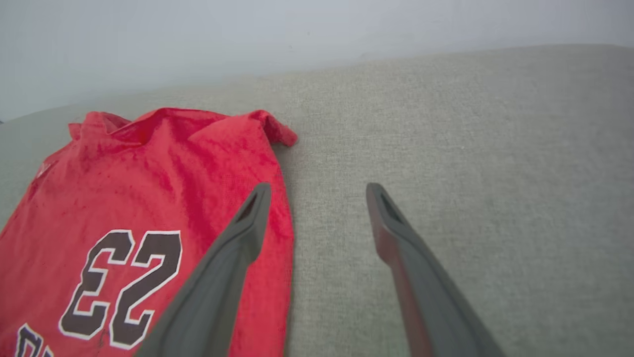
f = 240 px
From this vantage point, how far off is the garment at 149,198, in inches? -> 8.6 in
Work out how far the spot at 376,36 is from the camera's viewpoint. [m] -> 0.400 m
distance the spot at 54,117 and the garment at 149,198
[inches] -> 13.1 in
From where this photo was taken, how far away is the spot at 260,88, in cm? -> 29.5 cm
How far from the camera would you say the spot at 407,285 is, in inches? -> 2.7 in
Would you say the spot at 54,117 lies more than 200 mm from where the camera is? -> yes
